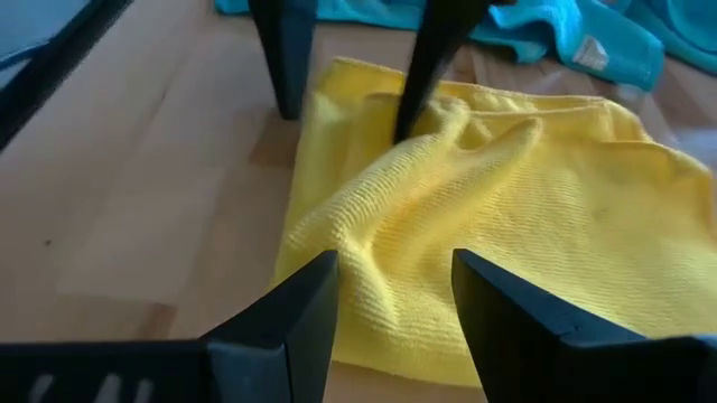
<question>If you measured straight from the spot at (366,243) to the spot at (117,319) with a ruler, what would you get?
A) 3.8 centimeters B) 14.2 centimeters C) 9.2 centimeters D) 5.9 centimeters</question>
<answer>C) 9.2 centimeters</answer>
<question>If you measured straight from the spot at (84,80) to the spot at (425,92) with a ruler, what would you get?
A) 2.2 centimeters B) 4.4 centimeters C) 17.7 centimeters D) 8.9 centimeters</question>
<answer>C) 17.7 centimeters</answer>
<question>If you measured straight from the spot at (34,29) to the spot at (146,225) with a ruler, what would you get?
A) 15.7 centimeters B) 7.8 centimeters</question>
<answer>A) 15.7 centimeters</answer>
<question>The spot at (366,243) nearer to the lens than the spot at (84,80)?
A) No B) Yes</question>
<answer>B) Yes</answer>
